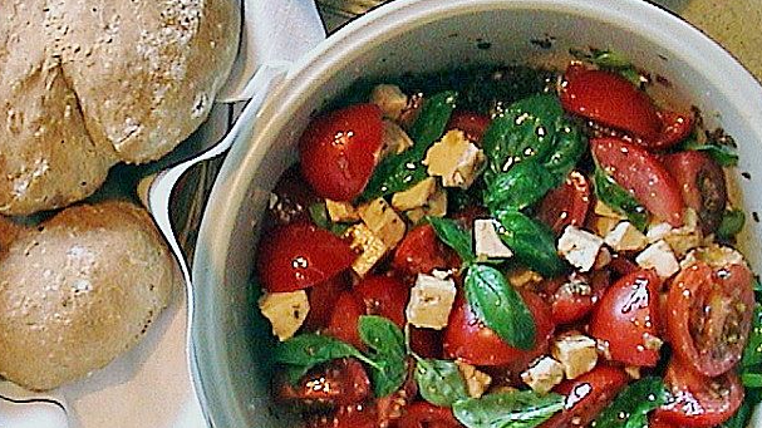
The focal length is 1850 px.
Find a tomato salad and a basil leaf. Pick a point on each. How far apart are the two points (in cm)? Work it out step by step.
Tomato salad: at (516, 304), depth ≈ 65.1 cm
Basil leaf: at (507, 412), depth ≈ 65.6 cm
Offset in the image plane ≈ 3.9 cm
Depth offset = 65.6 - 65.1 = 0.5 cm
Total distance = sqrt(offset in the image plane^2 + depth offset^2) = sqrt(3.9^2 + 0.5^2) = 3.9 cm
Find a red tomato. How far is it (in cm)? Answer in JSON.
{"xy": [571, 414], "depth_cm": 66.0}
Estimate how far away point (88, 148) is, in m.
0.632
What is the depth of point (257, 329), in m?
0.688
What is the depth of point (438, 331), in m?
0.672
